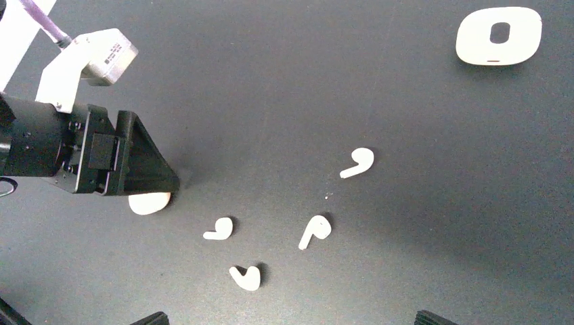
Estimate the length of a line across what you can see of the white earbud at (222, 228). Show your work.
Actual span ≈ 2.7 cm
Edge pixels: (211, 239), (232, 220)
Apparent span = √((232 - 211)² + (239 - 220)²) = 28 px
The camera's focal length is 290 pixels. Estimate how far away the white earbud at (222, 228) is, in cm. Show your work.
Distance from the camera = focal length × actual span / apparent span = 290 × 2.7 / 28 = 28.0 cm
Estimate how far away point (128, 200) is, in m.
0.328
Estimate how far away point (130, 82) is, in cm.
39.6
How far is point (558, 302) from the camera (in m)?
0.175
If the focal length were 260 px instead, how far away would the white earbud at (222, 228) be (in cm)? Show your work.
Distance from the camera = focal length × actual span / apparent span = 260 × 2.7 / 28 = 25.1 cm
